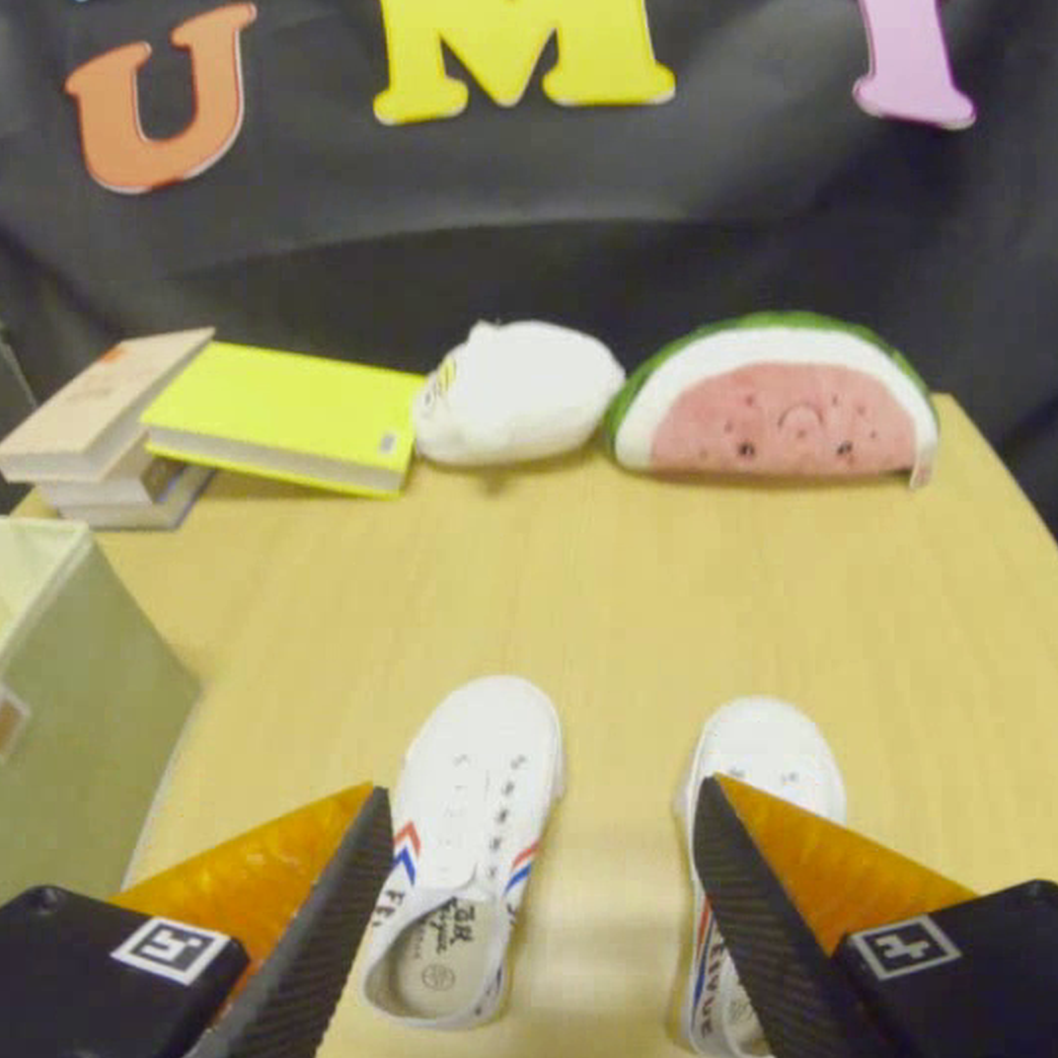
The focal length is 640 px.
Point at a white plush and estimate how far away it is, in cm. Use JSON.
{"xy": [518, 393], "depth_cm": 51.4}
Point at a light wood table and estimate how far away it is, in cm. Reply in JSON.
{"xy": [964, 654], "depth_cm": 34.8}
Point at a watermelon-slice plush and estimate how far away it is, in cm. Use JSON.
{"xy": [776, 397], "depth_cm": 47.1}
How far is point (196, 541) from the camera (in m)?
0.52
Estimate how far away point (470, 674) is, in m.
0.39
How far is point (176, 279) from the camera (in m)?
0.68
